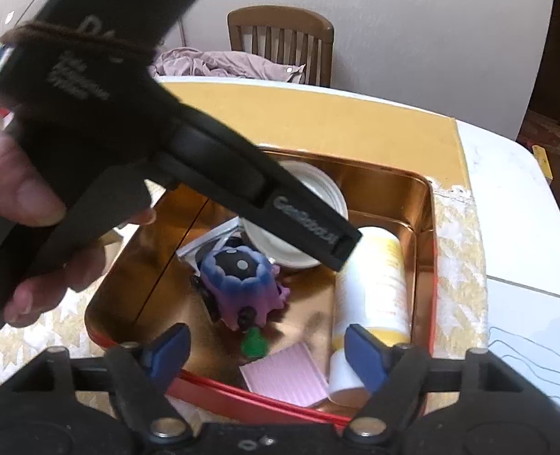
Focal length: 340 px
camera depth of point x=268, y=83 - 0.50 metres
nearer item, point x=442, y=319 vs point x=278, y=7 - Point x=442, y=319
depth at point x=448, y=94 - 1.00 metres
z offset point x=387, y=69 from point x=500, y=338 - 0.82 metres
